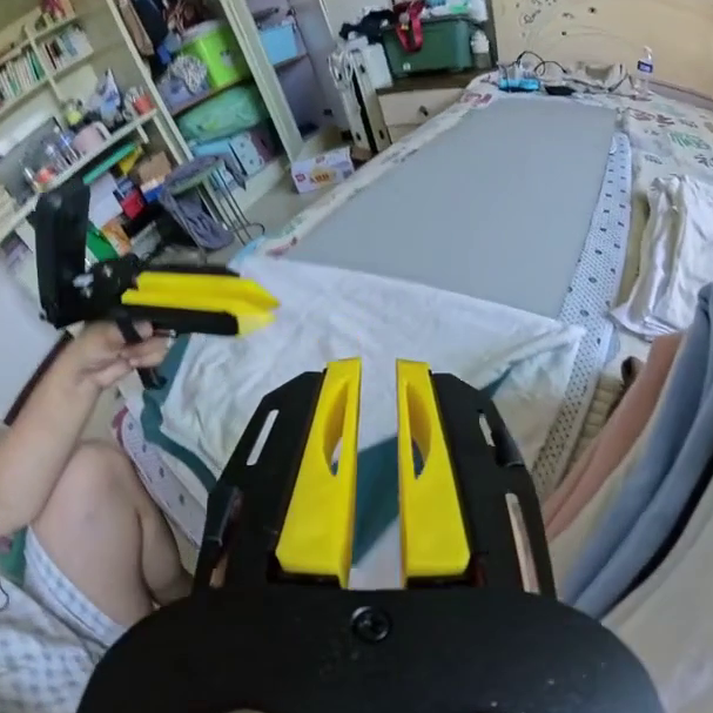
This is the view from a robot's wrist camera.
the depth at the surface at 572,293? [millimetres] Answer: Depth: 458 millimetres.
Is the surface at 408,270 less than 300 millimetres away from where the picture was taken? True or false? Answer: False.
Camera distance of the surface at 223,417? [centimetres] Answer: 47.4 centimetres or so.
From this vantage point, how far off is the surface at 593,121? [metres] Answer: Its depth is about 0.916 metres.
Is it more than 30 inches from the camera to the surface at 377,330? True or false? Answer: False.
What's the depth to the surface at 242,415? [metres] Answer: The camera is 0.467 metres from the surface at 242,415.
